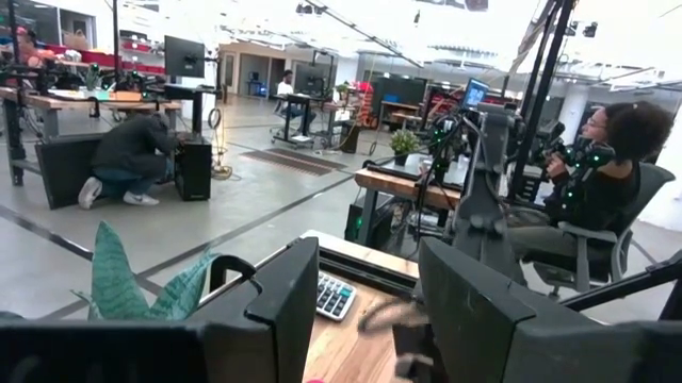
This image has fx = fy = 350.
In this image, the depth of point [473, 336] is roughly 0.2 feet.
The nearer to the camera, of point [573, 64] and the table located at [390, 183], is the table located at [390, 183].
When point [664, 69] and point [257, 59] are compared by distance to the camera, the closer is point [664, 69].
